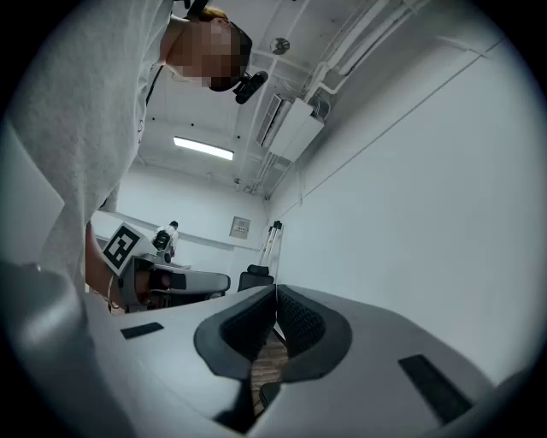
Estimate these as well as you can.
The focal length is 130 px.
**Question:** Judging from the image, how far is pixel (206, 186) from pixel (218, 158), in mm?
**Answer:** approx 897 mm

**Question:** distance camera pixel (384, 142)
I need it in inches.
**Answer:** It's about 31.4 in away.

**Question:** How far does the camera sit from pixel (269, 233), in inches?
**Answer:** The depth is 97.0 in.

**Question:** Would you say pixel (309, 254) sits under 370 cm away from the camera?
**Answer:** yes

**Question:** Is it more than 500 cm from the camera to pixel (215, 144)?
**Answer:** no

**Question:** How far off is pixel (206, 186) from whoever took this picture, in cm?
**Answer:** Somewhere near 329.2 cm.

